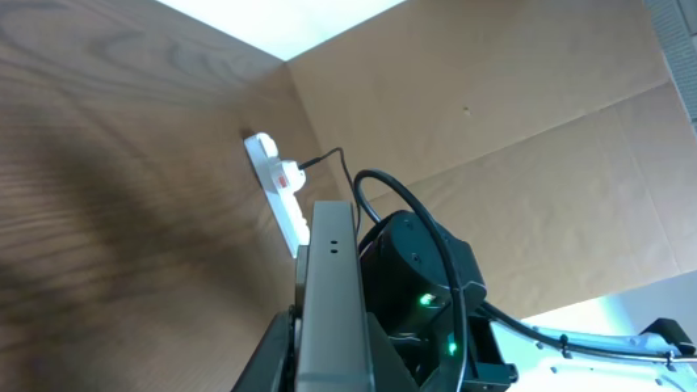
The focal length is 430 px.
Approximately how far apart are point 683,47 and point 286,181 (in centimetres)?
332.2

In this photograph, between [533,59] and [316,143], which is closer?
[533,59]

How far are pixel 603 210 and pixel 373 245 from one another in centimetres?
89.6

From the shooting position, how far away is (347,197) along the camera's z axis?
1106 mm

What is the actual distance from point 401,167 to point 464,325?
819mm

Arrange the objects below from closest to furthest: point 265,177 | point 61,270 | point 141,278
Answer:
point 61,270
point 141,278
point 265,177

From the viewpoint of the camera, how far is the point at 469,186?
1.013m

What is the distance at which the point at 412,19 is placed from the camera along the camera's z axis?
99.8 centimetres

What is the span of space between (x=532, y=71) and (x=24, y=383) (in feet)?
3.301

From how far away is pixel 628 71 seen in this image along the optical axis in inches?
35.82

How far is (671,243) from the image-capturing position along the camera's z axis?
3.063 feet

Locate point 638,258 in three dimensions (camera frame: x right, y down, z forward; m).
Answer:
(0.641, 0.139, 0.952)

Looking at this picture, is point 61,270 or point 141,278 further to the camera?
point 141,278

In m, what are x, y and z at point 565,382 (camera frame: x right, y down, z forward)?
(0.155, 0.133, 0.310)

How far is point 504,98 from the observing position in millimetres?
973

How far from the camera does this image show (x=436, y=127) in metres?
1.015

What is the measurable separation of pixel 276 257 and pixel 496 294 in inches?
24.64

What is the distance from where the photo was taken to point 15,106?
309 millimetres

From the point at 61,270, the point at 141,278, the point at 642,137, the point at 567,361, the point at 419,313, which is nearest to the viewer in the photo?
the point at 419,313

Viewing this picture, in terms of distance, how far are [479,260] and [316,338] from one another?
1007 millimetres

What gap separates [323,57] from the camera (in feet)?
3.470

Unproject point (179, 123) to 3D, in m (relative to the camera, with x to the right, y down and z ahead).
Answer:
(-0.206, -0.088, 0.512)

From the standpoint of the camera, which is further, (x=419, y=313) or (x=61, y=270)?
(x=61, y=270)
